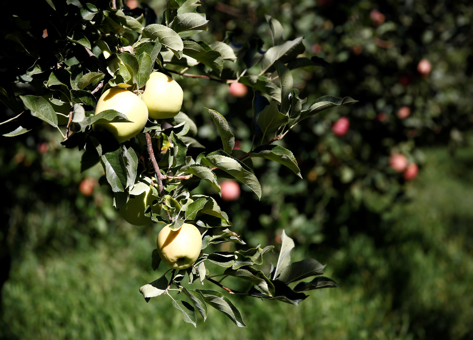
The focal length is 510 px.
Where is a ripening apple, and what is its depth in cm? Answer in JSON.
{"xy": [125, 108], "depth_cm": 64.6}
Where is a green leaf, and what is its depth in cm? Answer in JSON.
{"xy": [324, 105], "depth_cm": 72.1}
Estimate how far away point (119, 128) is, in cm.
64.5
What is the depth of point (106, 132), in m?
0.655
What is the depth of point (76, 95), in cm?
66.5
